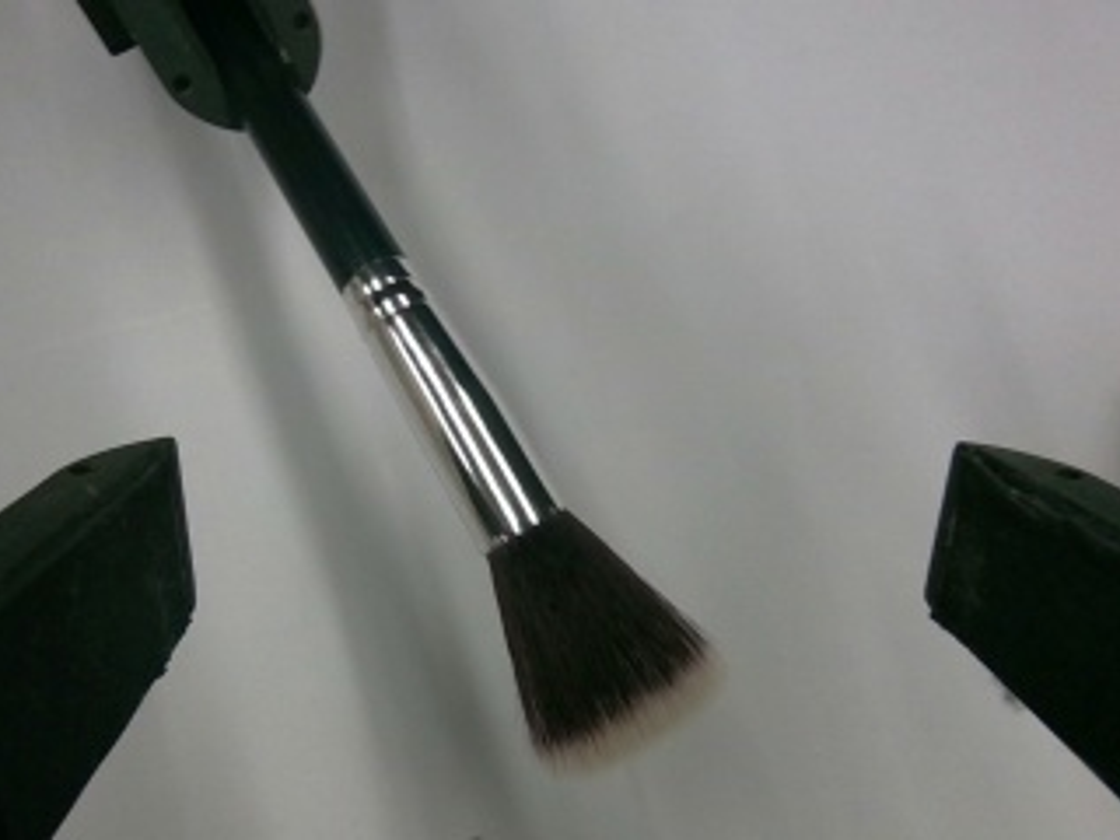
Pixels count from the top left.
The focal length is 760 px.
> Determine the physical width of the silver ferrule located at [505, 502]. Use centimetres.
1.1 centimetres.
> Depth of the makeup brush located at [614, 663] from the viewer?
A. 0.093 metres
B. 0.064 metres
A.
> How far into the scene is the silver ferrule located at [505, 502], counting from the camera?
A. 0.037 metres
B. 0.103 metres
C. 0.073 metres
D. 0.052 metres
B.
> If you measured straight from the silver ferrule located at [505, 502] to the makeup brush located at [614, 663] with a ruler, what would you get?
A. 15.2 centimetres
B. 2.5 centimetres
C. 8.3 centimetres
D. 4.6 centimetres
B.
